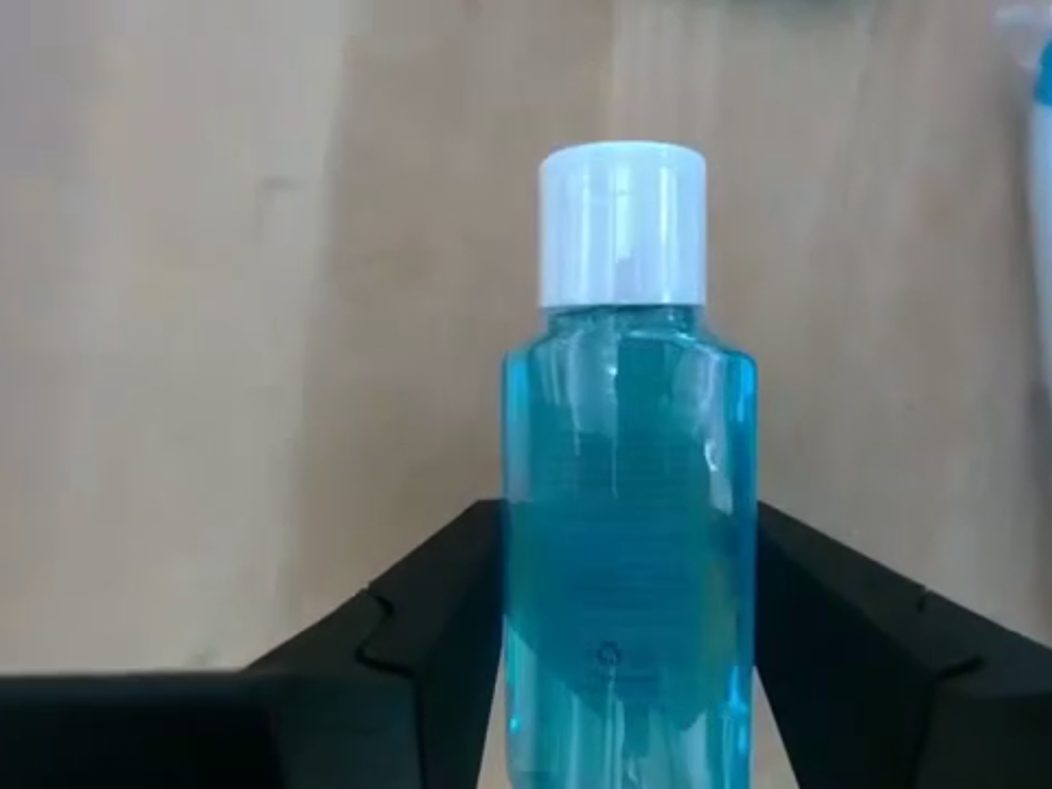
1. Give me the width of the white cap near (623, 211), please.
2.2 cm.
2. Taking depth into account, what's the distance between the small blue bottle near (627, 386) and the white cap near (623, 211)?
2.3 cm.
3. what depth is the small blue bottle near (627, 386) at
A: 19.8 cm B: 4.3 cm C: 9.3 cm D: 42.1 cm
C: 9.3 cm
